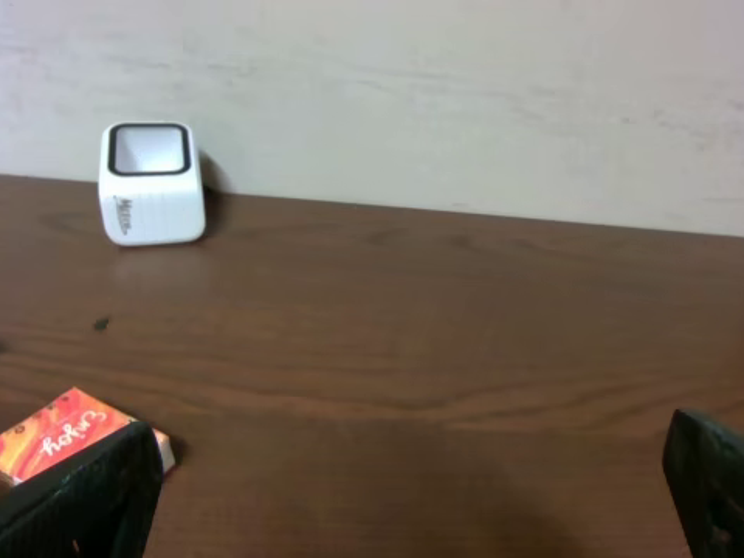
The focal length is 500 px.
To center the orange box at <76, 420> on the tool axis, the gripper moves 0.167 metres to the left and 0.102 metres down.
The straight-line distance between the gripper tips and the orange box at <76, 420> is 0.235 metres.
